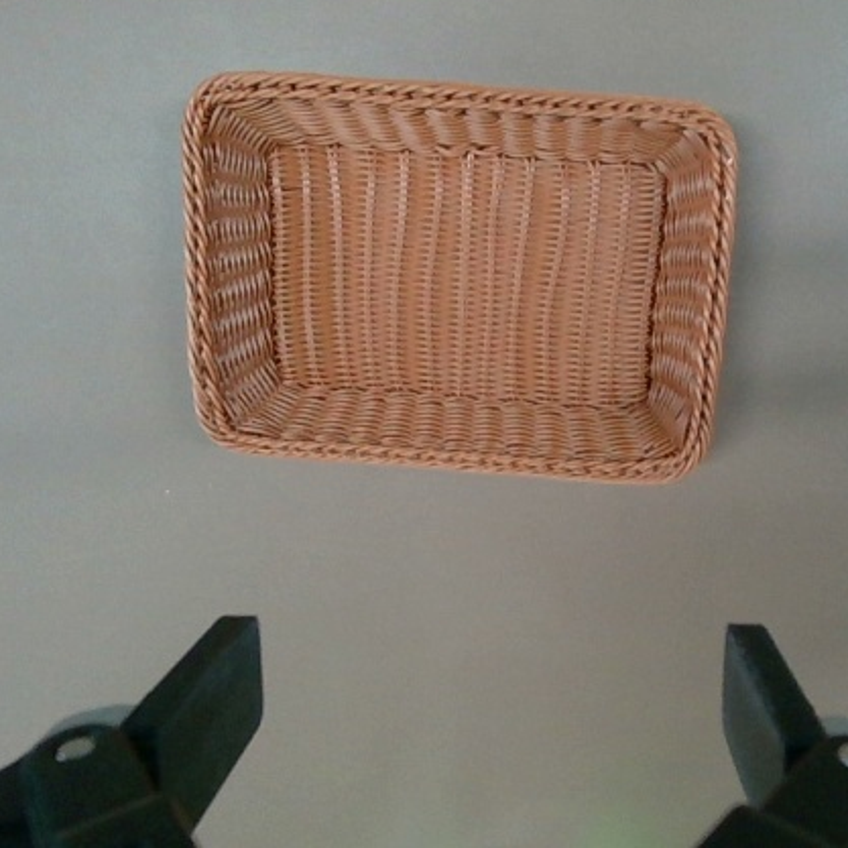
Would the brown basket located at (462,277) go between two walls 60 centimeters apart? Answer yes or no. yes
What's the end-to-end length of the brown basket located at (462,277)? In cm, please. 34.3 centimeters
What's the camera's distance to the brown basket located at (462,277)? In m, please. 0.559 meters
